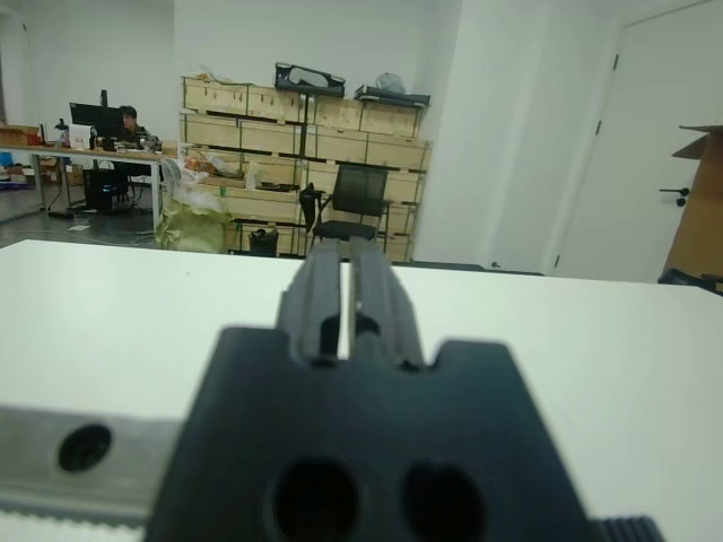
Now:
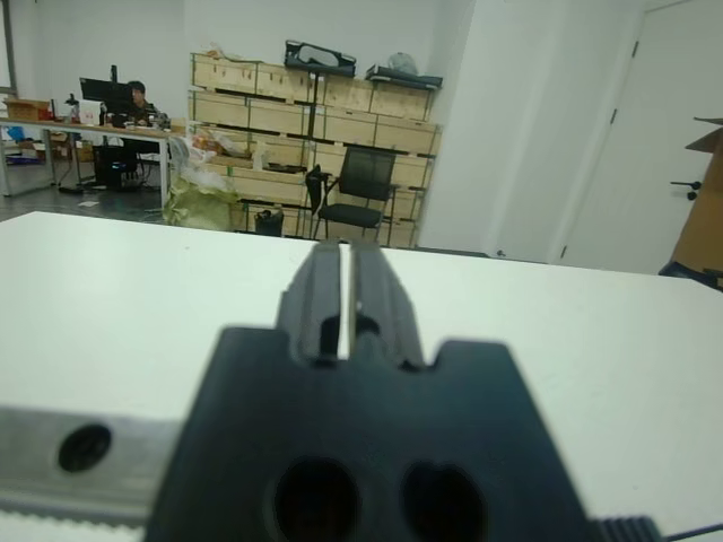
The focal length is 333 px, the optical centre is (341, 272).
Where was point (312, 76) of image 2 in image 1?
[302, 97]
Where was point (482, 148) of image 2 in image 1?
[472, 162]
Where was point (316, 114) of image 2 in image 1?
[308, 134]
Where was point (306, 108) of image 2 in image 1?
[297, 128]
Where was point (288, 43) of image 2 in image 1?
[278, 66]
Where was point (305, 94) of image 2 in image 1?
[296, 114]
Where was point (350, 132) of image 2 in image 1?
[342, 150]
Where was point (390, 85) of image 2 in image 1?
[379, 104]
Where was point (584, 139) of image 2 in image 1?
[571, 151]
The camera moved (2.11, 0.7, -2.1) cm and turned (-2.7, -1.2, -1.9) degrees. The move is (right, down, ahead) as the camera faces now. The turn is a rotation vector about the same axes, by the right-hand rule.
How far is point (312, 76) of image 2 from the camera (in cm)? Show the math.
Same point in image 1: (302, 97)
Lens distortion: small
Without the rotation = (302, 97) rotated by (2.7, 1.2, 1.9) degrees = (314, 76)
Shift in x = 314 - 312 = 2 px, too small to triangulate
Depth by eye: about 262.2 cm
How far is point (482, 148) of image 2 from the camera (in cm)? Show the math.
Same point in image 1: (472, 162)
Lens distortion: small
Without the rotation = (472, 162) rotated by (2.7, 1.2, 1.9) degrees = (486, 148)
Shift in x = 486 - 482 = 4 px, too small to triangulate
Depth by eye: about 263.7 cm
